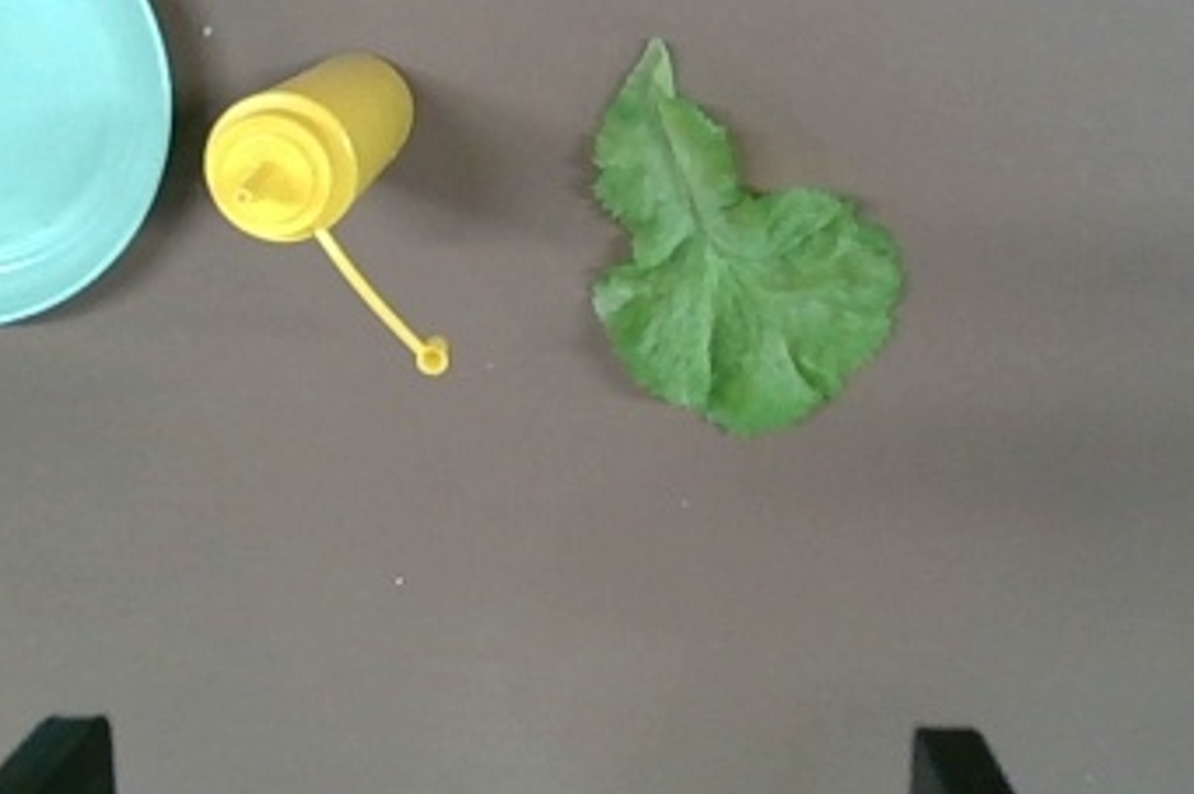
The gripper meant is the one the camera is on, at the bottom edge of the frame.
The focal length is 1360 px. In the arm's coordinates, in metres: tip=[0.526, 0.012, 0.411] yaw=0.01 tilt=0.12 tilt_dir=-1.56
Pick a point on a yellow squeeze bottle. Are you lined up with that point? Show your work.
Yellow squeeze bottle: pixel (292, 155)
Going straight down, the gripper lands at: (578, 174)
Error right in the image ~ -0.083 m
Error up in the image ~ 0.033 m
Image right, in the arm's axes = (cos(yaw), sin(yaw)) = (cos(0.01), sin(0.01)) = (1.000, 0.010)
Image up, in the arm's axes = (-sin(yaw), cos(yaw)) = (-0.010, 1.000)
Move = error right * image right + error up * image up = -0.083 * (1.000, 0.010) + 0.033 * (-0.010, 1.000) = (-0.083, 0.032) m
Goal = tip + move = (0.526, 0.012) + (-0.083, 0.032) = (0.443, 0.044) m
Length of the move = sqrt((-0.083)**2 + 0.032**2) = 0.089 m
Lined up (within 0.02 m)? 0.089 >= 0.02, so no
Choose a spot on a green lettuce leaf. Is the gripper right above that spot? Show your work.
Green lettuce leaf: pixel (751, 302)
Going straight down, the gripper lands at: (578, 174)
Error right in the image ~ 0.071 m
Error up in the image ~ -0.054 m
Image right, in the arm's axes = (cos(yaw), sin(yaw)) = (cos(0.01), sin(0.01)) = (1.000, 0.010)
Image up, in the arm's axes = (-sin(yaw), cos(yaw)) = (-0.010, 1.000)
Move = error right * image right + error up * image up = 0.071 * (1.000, 0.010) + (-0.054) * (-0.010, 1.000) = (0.072, -0.053) m
Goal = tip + move = (0.526, 0.012) + (0.072, -0.053) = (0.598, -0.041) m
Length of the move = sqrt(0.072**2 + (-0.053)**2) = 0.089 m
Lined up (within 0.02 m)? 0.089 >= 0.02, so no
